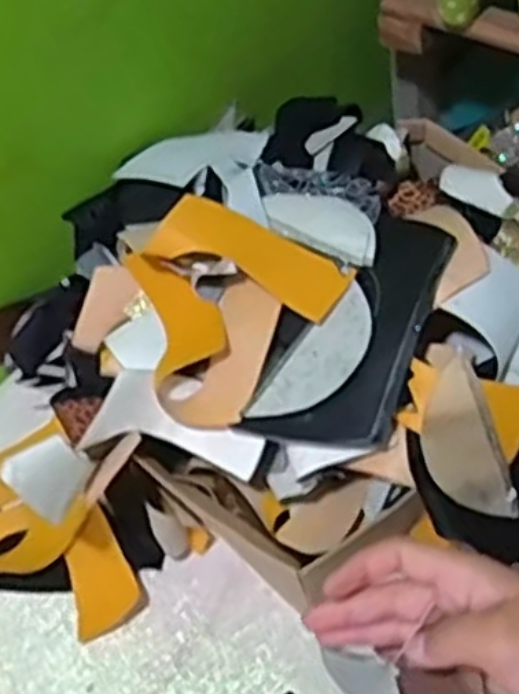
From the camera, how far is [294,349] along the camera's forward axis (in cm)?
57.9

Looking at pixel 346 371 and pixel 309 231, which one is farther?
pixel 309 231

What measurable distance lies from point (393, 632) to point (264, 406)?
0.534 feet

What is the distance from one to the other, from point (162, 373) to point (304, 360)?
0.307 ft

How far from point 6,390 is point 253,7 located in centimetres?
41.9

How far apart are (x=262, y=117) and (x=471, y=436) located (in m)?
0.47

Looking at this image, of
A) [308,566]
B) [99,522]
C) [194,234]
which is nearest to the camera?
[308,566]

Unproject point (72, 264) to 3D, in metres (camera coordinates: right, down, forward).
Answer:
(-0.156, -0.071, 0.767)

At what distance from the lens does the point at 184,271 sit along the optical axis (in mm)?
619

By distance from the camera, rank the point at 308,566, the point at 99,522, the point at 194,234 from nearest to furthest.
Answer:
the point at 308,566 → the point at 194,234 → the point at 99,522

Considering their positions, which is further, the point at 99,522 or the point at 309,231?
the point at 99,522

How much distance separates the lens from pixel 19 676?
650 millimetres

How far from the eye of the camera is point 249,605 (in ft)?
2.12

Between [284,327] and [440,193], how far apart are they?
0.17m

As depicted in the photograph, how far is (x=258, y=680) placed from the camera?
24.24 inches

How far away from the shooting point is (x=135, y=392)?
1.901 feet

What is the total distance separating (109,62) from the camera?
72.2 cm

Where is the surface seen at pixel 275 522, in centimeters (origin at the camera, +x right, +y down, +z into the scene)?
(1.1, 11.0, 59.6)

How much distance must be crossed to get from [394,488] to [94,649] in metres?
0.24

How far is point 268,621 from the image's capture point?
0.64 meters

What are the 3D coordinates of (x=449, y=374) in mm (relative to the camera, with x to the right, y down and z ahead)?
(115, 16, 544)

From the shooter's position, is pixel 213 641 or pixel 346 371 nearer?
pixel 346 371

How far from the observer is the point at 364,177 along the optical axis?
2.183 feet
